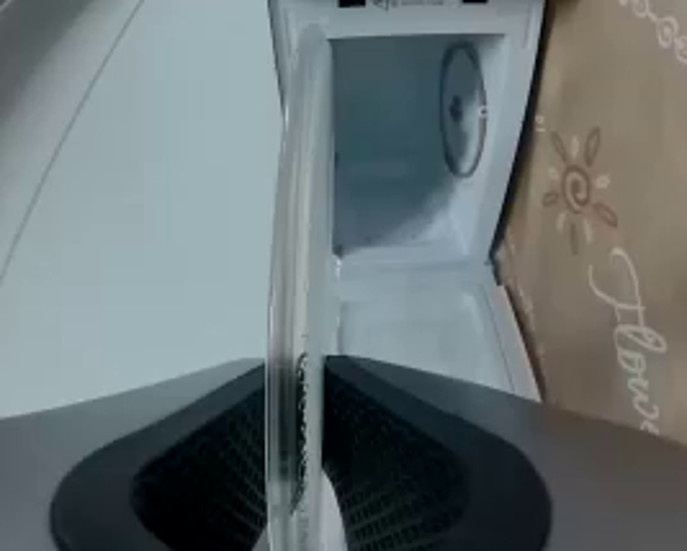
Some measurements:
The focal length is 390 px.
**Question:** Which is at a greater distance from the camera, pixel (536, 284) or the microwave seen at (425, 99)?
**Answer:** microwave seen at (425, 99)

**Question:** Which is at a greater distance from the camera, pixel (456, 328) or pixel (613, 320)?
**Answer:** pixel (456, 328)

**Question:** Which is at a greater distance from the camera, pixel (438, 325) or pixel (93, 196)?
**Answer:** pixel (93, 196)

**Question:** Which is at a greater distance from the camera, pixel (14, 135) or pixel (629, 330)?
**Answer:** pixel (14, 135)

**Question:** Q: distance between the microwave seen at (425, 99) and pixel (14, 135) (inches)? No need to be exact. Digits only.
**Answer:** 74

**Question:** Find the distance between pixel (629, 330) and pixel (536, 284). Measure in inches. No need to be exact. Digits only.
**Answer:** 6

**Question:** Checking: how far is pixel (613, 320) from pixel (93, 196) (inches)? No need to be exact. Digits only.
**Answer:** 58

